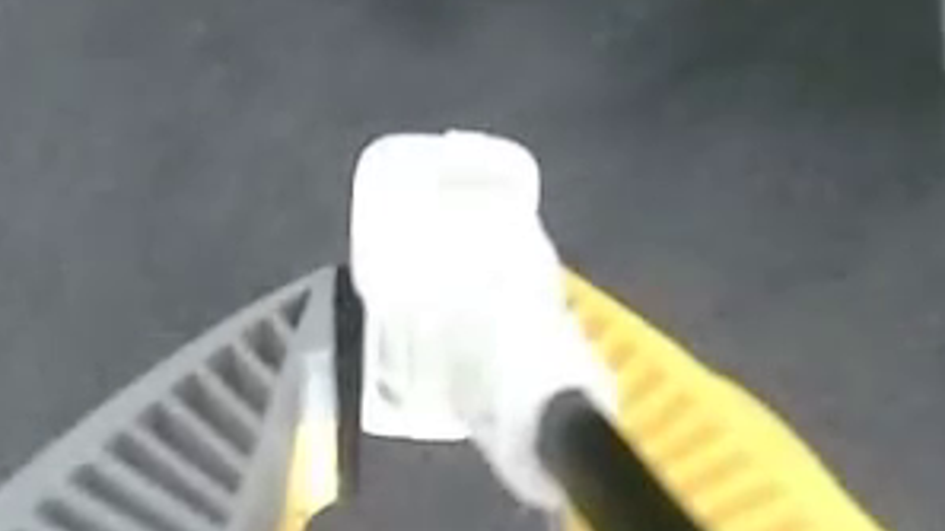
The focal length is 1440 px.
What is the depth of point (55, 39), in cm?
16.2
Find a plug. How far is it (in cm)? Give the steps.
Location: (443, 284)
Opposite edges: (364, 329), (573, 316)
Size in the image = √((573 − 364)² + (329 − 316)²) = 209 px
True size ≈ 1.9 cm
Distance = focal length × true size ÷ size in the image = 1440 × 1.9 ÷ 209 = 13.1 cm
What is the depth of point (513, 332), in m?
0.119
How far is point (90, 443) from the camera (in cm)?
10.3
